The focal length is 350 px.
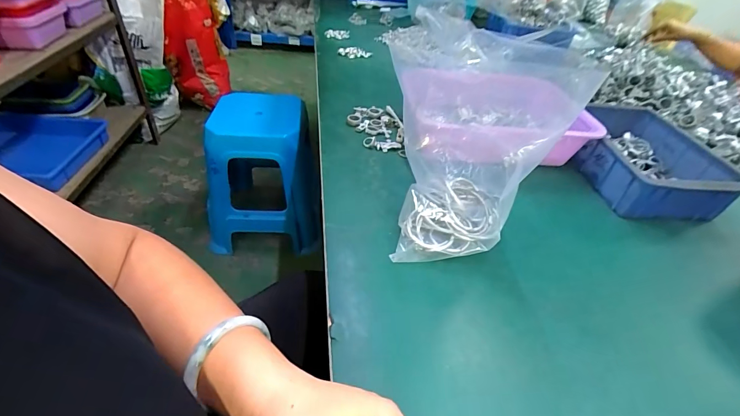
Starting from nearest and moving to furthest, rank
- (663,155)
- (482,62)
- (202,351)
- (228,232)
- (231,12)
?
(202,351), (663,155), (482,62), (228,232), (231,12)

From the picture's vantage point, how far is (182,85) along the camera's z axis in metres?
1.88

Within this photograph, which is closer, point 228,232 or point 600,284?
point 600,284

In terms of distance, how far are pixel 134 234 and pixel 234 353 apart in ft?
0.49

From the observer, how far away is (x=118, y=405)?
170mm

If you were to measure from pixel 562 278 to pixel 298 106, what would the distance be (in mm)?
1078

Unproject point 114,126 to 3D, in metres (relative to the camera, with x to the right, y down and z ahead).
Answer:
(-1.145, -0.365, 1.587)

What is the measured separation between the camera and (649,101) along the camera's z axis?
764mm

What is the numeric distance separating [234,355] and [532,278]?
13.16 inches

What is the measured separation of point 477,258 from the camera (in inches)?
16.40

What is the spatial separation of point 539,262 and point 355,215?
0.769 feet

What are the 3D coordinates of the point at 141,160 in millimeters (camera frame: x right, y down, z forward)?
(-1085, -224, 1682)

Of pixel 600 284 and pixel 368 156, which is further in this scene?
pixel 368 156

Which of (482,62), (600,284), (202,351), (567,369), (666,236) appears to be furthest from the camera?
(482,62)

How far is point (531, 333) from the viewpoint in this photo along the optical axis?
0.36m

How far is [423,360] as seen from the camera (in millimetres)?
326

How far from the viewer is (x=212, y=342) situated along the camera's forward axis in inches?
9.23

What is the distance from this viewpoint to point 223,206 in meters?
1.19

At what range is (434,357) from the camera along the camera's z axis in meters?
0.33

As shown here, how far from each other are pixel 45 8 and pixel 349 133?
102.3 centimetres

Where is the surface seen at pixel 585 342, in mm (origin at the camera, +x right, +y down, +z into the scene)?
(220, 138, 360)

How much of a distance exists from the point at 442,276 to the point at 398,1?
3.904 feet

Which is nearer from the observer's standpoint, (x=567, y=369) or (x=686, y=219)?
(x=567, y=369)
